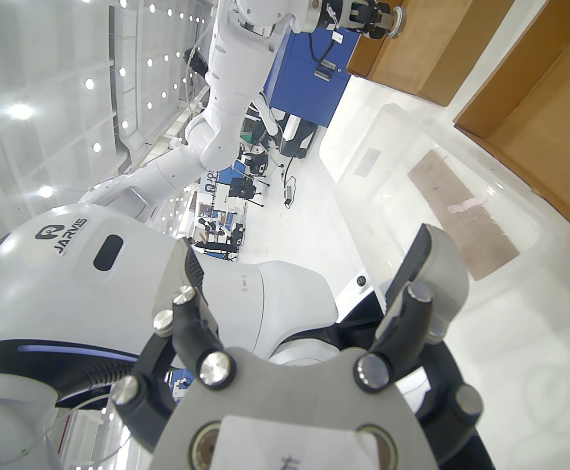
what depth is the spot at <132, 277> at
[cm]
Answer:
~30.4 centimetres.
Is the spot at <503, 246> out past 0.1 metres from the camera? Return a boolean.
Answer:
True
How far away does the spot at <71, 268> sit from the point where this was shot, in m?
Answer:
~0.249 metres.
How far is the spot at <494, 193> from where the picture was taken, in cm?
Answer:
~27.0 centimetres.
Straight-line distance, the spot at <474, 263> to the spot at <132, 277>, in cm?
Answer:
~47.9 centimetres.
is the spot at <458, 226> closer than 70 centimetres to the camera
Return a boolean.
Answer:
True
